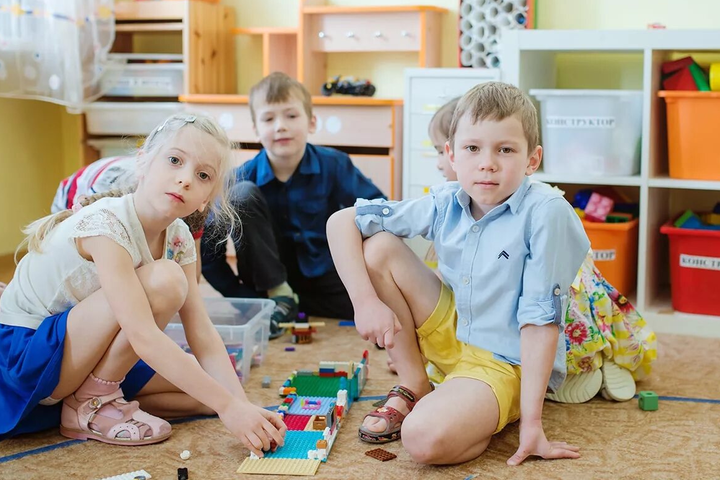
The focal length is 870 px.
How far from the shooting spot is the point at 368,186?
2196 millimetres

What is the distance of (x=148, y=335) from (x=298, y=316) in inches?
34.8

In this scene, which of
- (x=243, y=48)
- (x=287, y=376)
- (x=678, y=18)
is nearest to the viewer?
(x=287, y=376)

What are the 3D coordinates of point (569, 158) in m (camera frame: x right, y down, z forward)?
(0.52, -0.20, 2.19)

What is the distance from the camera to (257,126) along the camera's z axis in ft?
6.96

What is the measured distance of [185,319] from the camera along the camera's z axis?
141 cm

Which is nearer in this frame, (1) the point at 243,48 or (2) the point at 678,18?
(2) the point at 678,18

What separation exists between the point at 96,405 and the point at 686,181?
57.5 inches

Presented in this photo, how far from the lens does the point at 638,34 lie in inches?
82.0

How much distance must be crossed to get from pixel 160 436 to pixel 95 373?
0.47 ft

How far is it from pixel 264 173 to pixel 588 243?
101cm

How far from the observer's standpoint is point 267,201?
2163 mm

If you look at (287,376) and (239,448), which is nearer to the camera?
(239,448)

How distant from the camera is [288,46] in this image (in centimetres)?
298

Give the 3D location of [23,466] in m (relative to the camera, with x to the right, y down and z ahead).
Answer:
(-0.50, 0.33, 1.29)

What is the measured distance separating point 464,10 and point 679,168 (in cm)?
86

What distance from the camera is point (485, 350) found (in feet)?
4.56

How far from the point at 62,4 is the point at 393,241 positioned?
168 cm

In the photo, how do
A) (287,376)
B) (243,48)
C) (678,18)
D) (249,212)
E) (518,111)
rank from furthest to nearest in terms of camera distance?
(243,48), (678,18), (249,212), (287,376), (518,111)

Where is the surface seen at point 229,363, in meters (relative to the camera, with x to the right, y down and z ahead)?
(-0.21, 0.20, 1.40)

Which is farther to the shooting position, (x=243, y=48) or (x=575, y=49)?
(x=243, y=48)

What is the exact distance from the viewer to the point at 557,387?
1.45 meters

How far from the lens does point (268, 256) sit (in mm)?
2082
